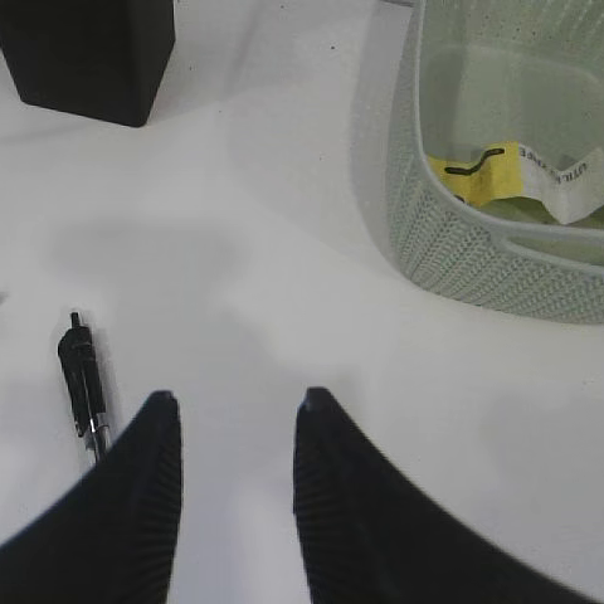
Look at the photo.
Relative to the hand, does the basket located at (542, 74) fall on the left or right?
That's right.
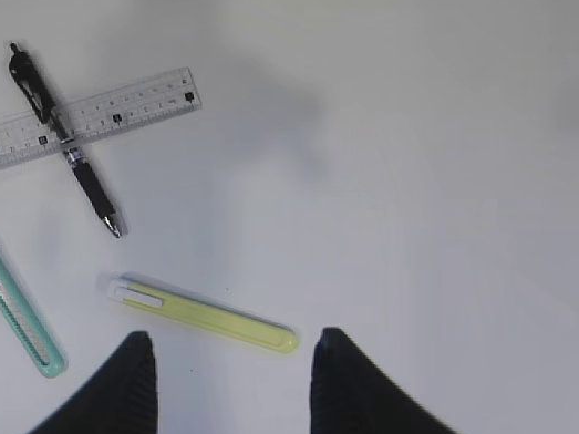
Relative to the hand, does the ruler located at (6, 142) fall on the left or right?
That's left.
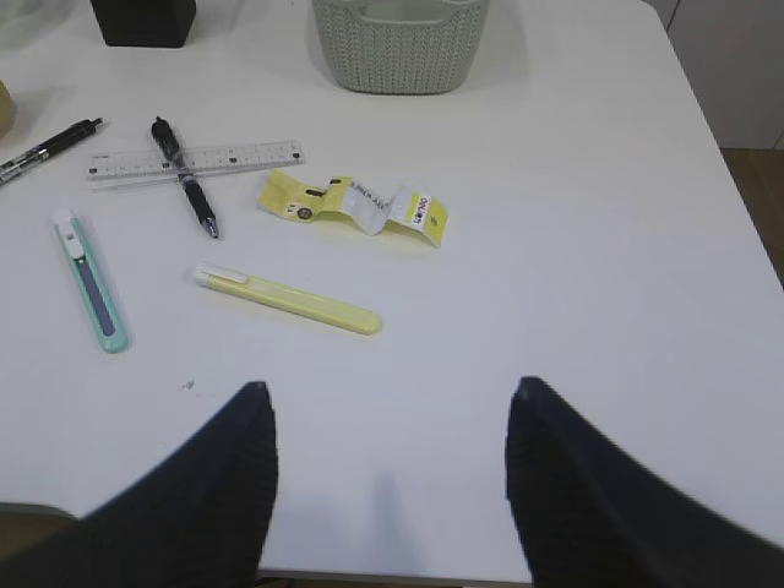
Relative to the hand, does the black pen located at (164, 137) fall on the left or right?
That's left.
